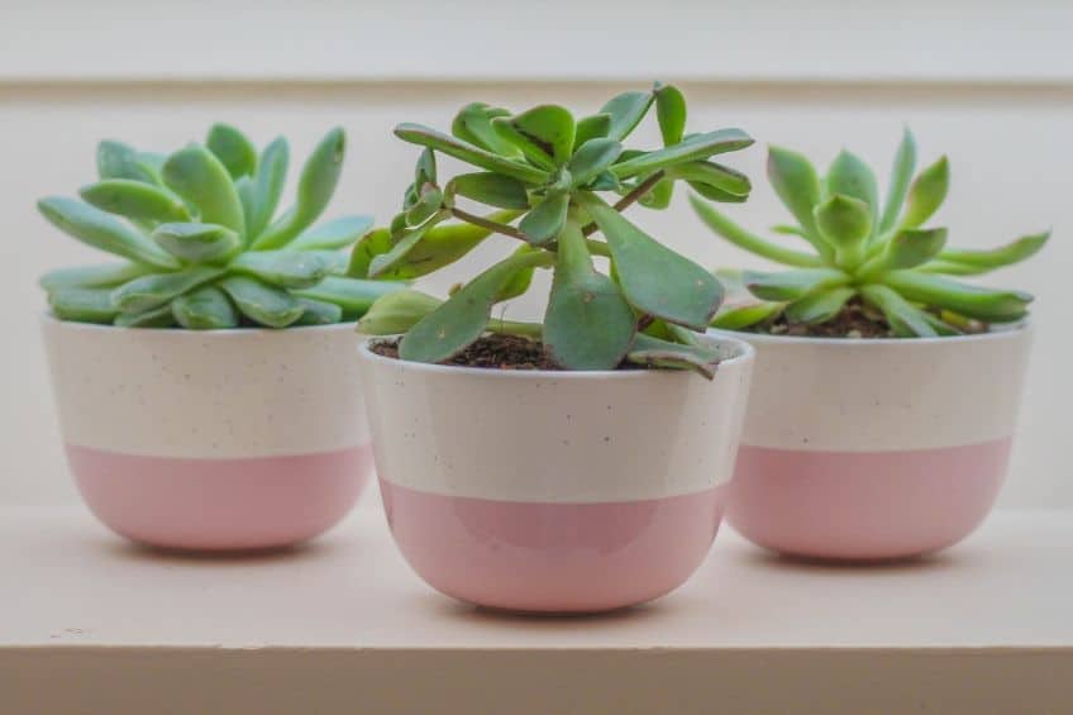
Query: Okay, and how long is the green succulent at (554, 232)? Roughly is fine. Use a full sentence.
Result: Based on the photo, the length of the green succulent at (554, 232) is estimated at 12 cm.
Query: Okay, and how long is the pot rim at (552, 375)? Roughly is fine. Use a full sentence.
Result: Based on the photo, the length of the pot rim at (552, 375) is estimated at 12 cm.
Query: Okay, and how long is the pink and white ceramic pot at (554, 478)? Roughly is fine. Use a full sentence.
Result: Based on the photo, the length of the pink and white ceramic pot at (554, 478) is estimated at 10 cm.
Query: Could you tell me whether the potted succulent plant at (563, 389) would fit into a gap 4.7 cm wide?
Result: no
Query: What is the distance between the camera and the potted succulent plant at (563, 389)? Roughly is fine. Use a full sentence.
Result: Measured from the camera, the potted succulent plant at (563, 389) is 67 cm away.
